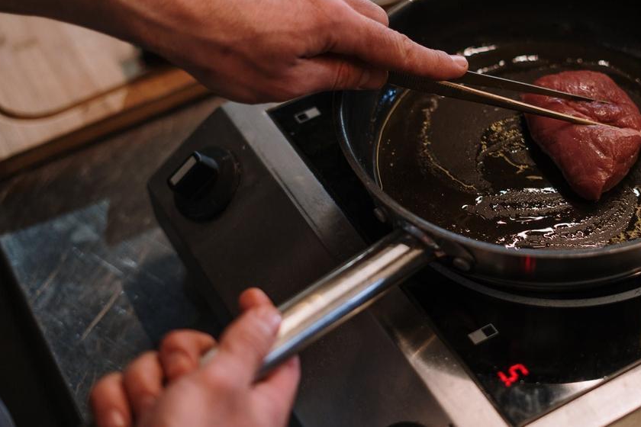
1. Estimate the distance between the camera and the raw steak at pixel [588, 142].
approximately 31.1 inches
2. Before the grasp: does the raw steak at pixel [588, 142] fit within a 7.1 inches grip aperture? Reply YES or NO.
YES
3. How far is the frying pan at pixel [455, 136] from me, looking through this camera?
approximately 32.9 inches
